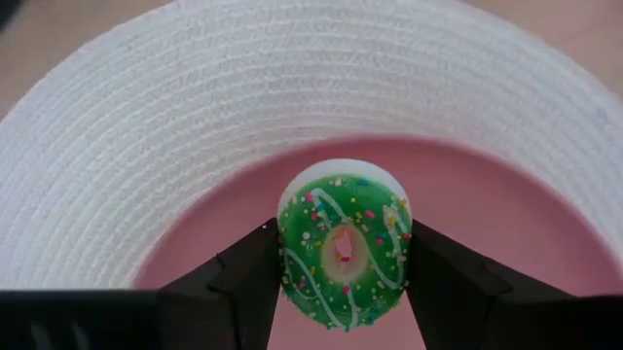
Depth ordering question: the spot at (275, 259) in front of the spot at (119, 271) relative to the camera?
Yes.
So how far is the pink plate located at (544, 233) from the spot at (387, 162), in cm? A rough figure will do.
7 cm.
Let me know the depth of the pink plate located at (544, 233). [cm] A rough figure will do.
12 cm.
